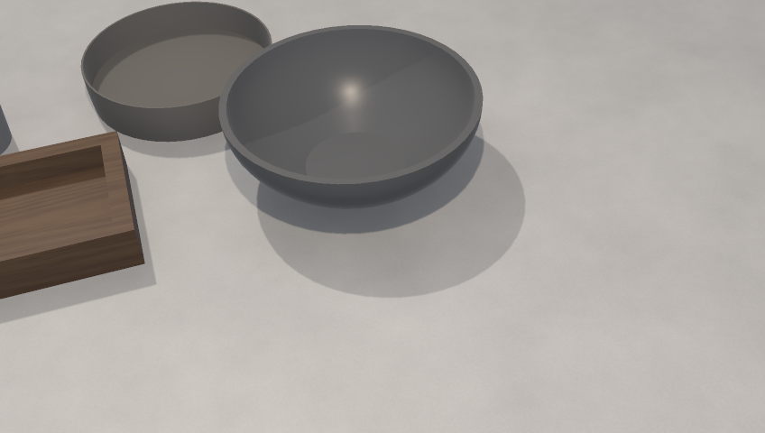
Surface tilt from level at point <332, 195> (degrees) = 76
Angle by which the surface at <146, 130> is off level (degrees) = 86
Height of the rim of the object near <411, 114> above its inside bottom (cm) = 4.0
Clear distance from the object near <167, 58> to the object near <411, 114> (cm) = 1.4
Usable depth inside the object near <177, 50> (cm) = 1.7
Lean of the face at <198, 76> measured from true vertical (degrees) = 90
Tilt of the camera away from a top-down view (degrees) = 46
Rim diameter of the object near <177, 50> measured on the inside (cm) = 9.9
